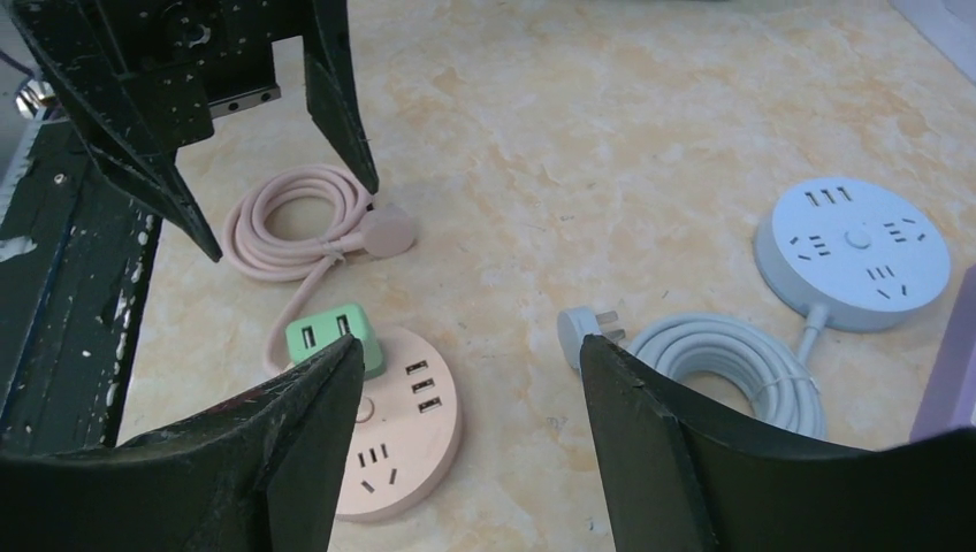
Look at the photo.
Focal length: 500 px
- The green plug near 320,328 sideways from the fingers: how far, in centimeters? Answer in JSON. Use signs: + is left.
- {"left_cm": 8.1}
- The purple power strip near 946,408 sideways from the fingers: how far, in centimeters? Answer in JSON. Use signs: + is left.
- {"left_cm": -25.8}
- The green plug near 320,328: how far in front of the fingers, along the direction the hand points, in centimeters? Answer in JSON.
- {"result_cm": 6.3}
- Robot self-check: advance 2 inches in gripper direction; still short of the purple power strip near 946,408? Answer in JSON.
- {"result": false}
